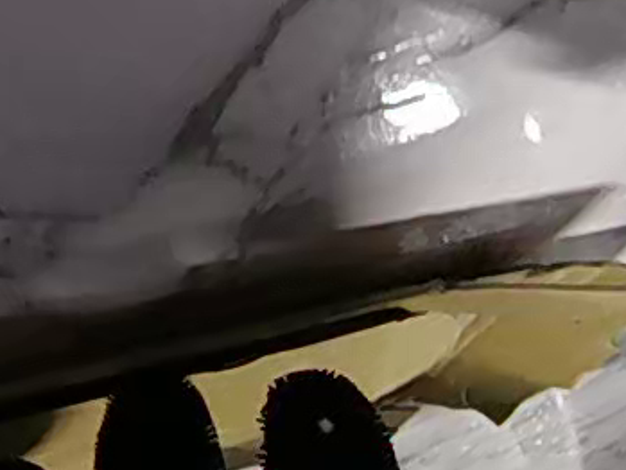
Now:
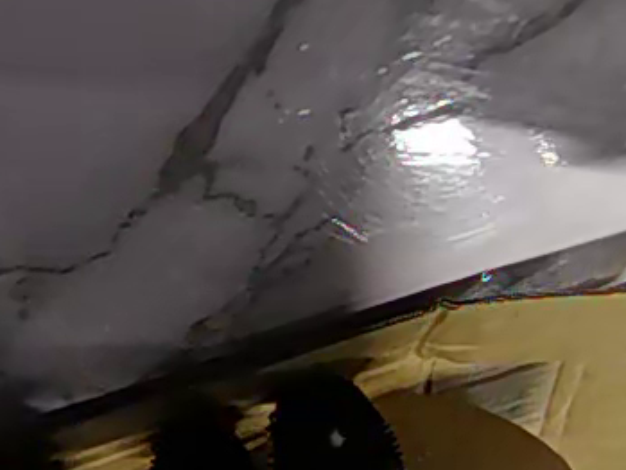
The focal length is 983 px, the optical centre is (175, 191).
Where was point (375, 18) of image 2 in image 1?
[351, 27]
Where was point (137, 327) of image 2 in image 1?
[143, 269]
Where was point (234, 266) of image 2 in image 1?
[228, 221]
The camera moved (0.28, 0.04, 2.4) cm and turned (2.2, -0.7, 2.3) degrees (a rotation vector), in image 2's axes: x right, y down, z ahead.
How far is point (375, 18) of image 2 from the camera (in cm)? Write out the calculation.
Match in image 1: (351, 27)
Lens distortion: small
Without the rotation = (351, 27) rotated by (-2.2, 0.7, -2.3) degrees = (356, 58)
Shift in y = 58 − 18 = 40 px
Pixels from centre = 58 − 191 = -133 px
Depth = (focal length × move down − pixels from centre × move ahead) / shift = (983 × 0.04 − (-133) × 2.4) / 40 = (39.32 − (-319.2)) / 40 = 358.52 / 40 = 9.0 cm
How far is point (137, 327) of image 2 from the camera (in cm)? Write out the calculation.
Match in image 1: (143, 269)
Lens distortion: small
Without the rotation = (143, 269) rotated by (-2.2, 0.7, -2.3) degrees = (159, 308)
Shift in x = 159 − 137 = 22 px
Pixels from centre = 159 − 175 = -16 px
Depth = (focal length × move right − pixels from centre × move ahead) / shift = (983 × 0.28 − (-16) × 2.4) / 22 = (275.24 − (-38.4)) / 22 = 313.64 / 22 = 14.3 cm
